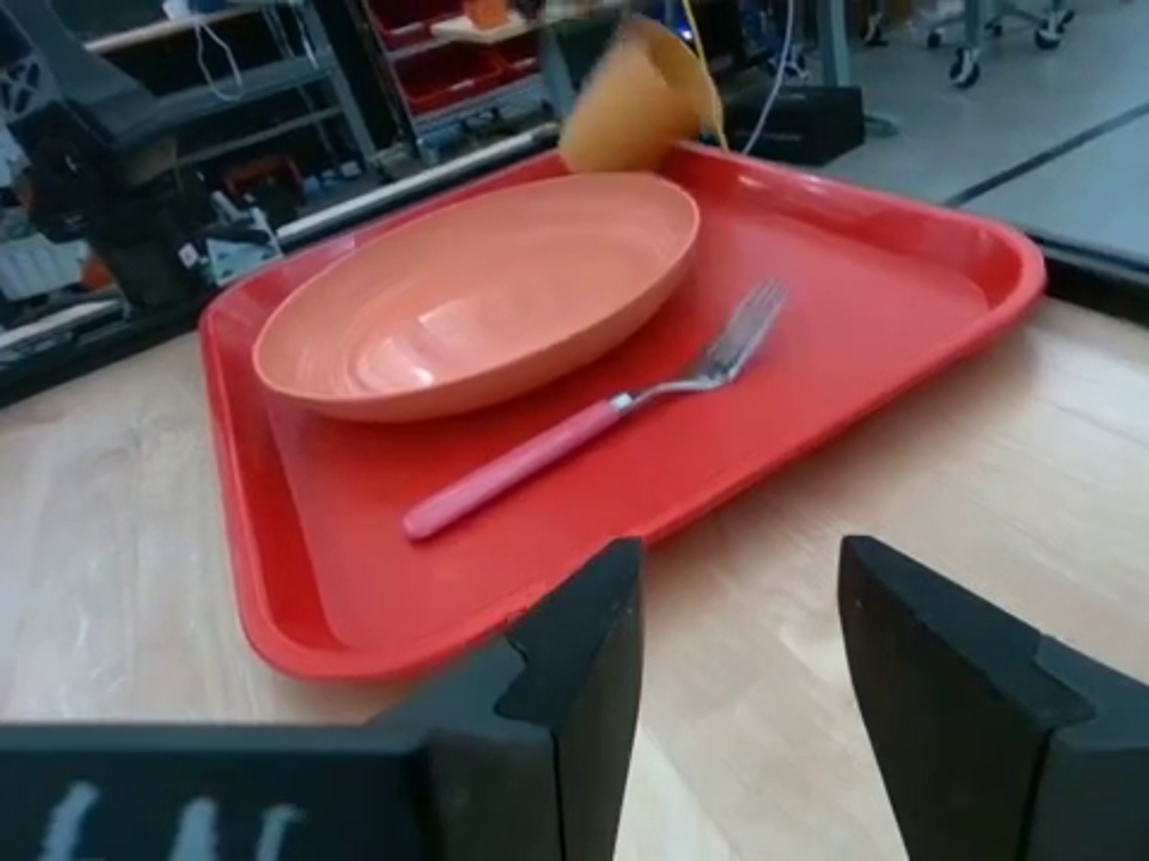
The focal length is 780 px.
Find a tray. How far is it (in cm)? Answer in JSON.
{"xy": [913, 278], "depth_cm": 37.6}
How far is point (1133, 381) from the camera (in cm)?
28.4
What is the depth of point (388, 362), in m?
0.421
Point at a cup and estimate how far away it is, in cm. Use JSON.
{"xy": [647, 104], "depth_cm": 54.7}
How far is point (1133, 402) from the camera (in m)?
0.275
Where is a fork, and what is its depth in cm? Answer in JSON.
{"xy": [721, 359], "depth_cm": 34.4}
